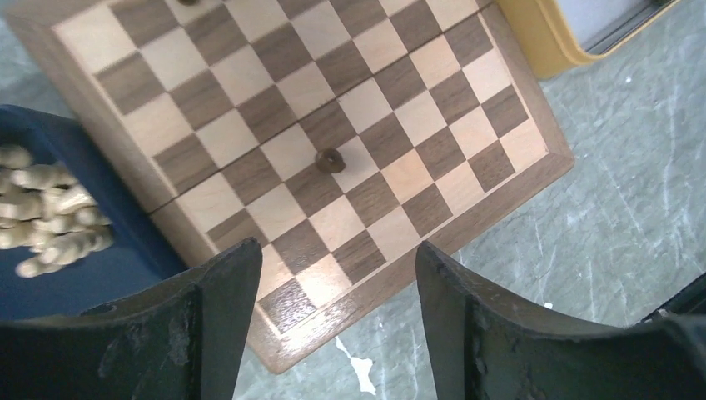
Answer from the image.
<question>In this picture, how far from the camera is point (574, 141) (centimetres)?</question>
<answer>31.6 centimetres</answer>
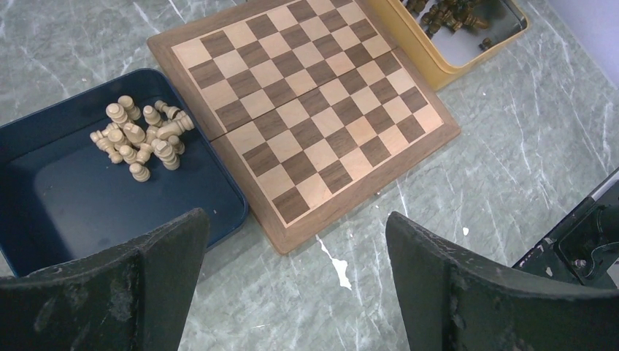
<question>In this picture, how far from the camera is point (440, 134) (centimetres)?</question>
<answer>40.9 centimetres</answer>
